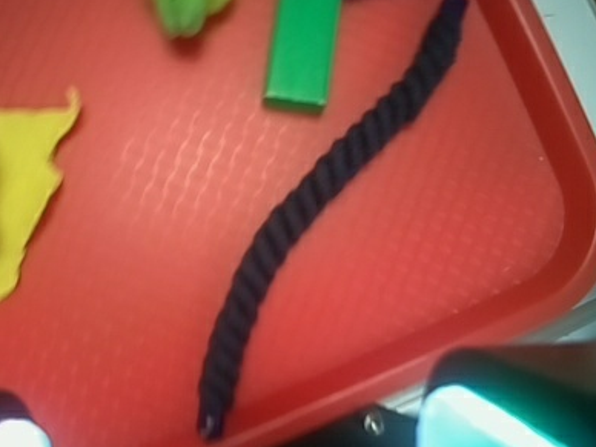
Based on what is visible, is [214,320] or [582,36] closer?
[214,320]

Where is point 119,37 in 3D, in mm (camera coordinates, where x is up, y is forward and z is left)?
(91, 242, 87)

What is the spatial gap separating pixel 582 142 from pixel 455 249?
7.8 centimetres

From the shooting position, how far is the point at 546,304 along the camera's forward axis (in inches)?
9.51

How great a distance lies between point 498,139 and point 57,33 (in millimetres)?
223

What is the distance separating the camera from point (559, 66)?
0.825 ft

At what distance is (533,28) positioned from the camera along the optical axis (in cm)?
25.2

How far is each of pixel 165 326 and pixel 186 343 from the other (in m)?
0.013

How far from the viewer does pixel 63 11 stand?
23.9 centimetres

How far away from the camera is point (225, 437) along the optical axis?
22.2 cm

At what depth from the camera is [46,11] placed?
239 mm

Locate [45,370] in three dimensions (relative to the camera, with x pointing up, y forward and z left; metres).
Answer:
(-0.069, 0.224, 0.118)

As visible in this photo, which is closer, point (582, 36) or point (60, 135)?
point (60, 135)

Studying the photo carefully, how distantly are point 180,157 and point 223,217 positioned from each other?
35 millimetres

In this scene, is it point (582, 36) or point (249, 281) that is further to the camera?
point (582, 36)

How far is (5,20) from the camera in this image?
0.773 feet

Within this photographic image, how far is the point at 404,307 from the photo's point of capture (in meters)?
0.246

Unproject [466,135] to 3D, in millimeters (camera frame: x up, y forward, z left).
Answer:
(43, 257, -82)

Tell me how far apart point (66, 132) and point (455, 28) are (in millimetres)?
191

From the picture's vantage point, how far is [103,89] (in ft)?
0.782

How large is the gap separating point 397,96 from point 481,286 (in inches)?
3.92
